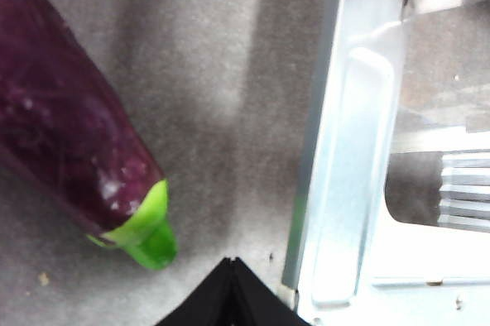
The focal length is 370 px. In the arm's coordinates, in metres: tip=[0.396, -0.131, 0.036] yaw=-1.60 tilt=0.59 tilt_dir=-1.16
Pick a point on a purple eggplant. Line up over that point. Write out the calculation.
Purple eggplant: at (40, 107)
Going straight down, the gripper lands at: (203, 266)
Offset right in the image ≈ -0.055 m
Offset up in the image ≈ 0.053 m
Image right, in the arm's axes = (cos(yaw), sin(yaw)) = (cos(-1.60), sin(-1.60)) = (-0.029, -1.000)
Image up, in the arm's axes = (-sin(yaw), cos(yaw)) = (1.000, -0.029)
Move = offset right × image right + offset up × image up = -0.055 × (-0.029, -1.000) + 0.053 × (1.000, -0.029) = (0.055, 0.053) m
Goal = tip + move = (0.396, -0.131) + (0.055, 0.053) = (0.451, -0.078) m
Length of the move = √(0.055² + 0.053²) = 0.076 m
Lined up to begin with (within 0.02 m)? 0.076 ≥ 0.02, so no
